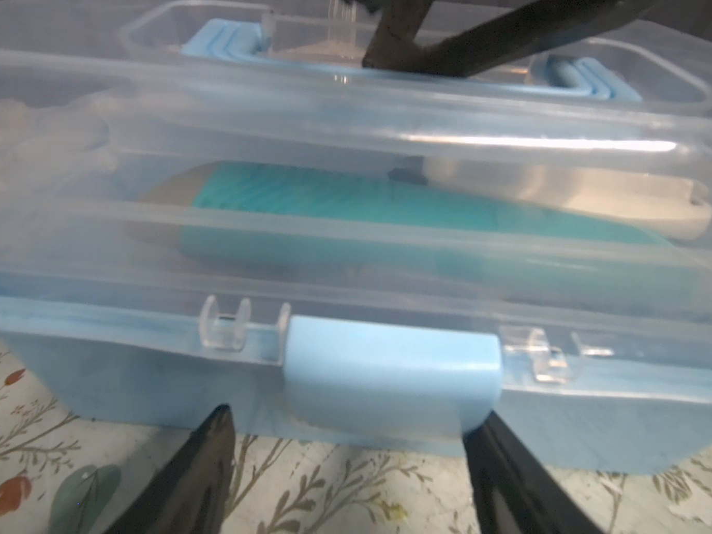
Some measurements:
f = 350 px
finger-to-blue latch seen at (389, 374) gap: 0.03 meters
